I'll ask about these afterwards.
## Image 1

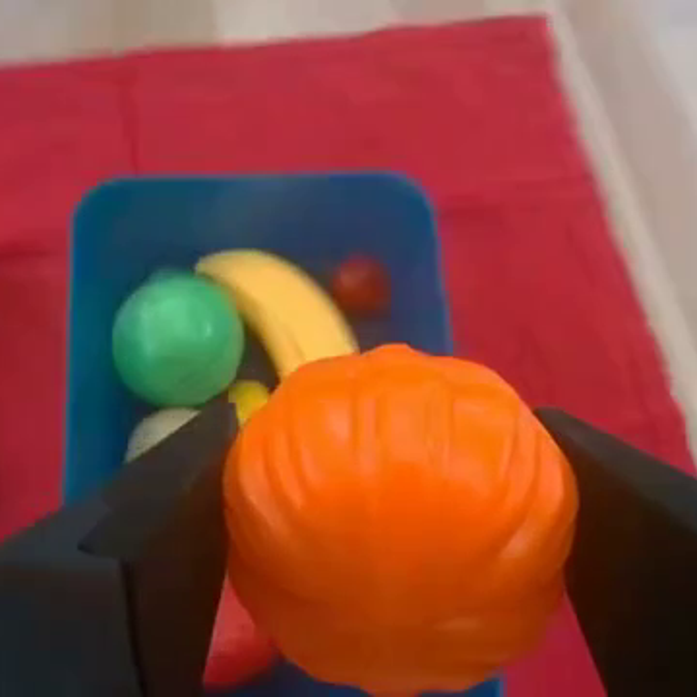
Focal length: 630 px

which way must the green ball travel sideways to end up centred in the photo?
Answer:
right
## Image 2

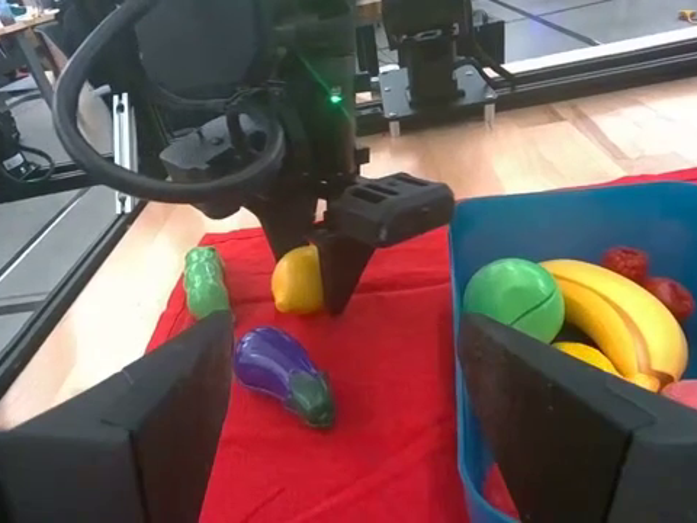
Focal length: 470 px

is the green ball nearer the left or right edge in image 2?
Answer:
right
